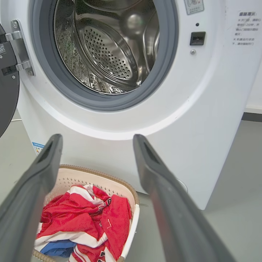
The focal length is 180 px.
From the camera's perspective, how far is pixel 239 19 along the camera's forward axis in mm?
290

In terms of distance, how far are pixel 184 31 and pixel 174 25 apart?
0.069 ft

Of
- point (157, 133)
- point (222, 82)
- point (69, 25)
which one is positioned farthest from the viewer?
point (69, 25)

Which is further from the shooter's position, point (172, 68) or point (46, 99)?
point (46, 99)

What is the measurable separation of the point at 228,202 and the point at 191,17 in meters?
0.556

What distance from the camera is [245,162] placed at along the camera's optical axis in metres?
0.774

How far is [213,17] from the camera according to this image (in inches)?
12.12

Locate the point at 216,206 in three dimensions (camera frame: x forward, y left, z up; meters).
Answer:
(0.615, -0.261, -0.234)

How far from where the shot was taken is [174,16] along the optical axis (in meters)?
0.325

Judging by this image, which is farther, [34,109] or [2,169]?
[2,169]

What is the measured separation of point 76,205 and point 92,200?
0.045 m

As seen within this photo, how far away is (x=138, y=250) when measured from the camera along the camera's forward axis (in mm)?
497

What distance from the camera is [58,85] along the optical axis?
1.553ft

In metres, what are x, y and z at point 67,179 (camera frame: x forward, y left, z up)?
(0.553, 0.203, -0.155)

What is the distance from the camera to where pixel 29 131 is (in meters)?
0.592

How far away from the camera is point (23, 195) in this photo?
63 millimetres

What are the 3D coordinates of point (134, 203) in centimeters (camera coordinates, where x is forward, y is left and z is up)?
(45.6, -0.7, -17.9)

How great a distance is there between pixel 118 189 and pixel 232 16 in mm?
439

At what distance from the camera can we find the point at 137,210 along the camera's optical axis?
0.422 metres

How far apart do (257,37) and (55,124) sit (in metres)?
0.499

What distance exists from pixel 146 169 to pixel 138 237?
0.520 meters

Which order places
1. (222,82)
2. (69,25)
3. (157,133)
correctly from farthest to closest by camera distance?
(69,25), (157,133), (222,82)

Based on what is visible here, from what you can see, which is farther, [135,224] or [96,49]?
[96,49]
